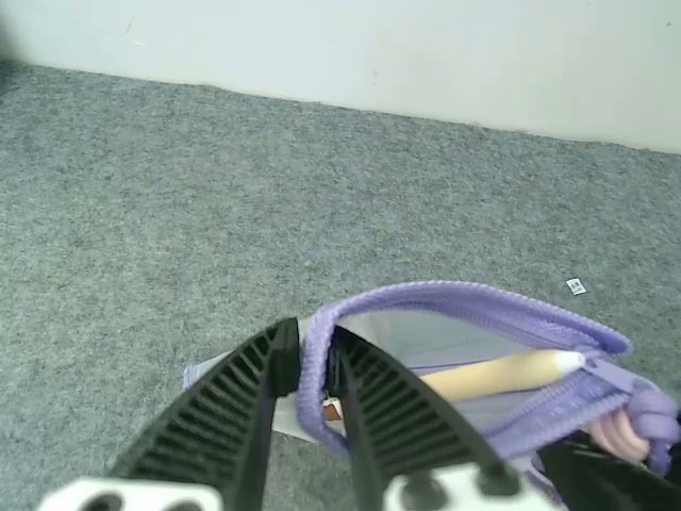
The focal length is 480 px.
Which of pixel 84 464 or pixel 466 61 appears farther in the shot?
pixel 466 61

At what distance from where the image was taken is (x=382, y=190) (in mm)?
363

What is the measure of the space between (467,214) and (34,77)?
340 mm

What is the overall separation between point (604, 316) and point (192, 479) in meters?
0.344

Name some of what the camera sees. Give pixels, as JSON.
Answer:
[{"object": "purple pouch", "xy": [468, 302]}]

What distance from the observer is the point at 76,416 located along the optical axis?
268 mm

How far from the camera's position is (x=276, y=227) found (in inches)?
13.24

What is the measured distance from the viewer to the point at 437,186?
37.3cm

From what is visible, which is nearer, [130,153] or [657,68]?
[130,153]

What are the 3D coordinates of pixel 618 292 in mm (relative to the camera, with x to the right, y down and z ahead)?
(208, 26, 358)

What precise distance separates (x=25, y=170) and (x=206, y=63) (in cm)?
15.7

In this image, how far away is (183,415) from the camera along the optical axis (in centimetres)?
9.5

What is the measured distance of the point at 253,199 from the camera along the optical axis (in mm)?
342

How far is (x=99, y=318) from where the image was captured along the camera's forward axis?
0.292 m

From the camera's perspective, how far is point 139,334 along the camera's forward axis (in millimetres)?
291

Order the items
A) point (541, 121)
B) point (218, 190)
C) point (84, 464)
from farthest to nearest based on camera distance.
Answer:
1. point (541, 121)
2. point (218, 190)
3. point (84, 464)

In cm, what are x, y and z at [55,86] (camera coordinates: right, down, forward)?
(-20.9, -12.7, 35.7)

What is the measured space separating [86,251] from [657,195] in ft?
1.447
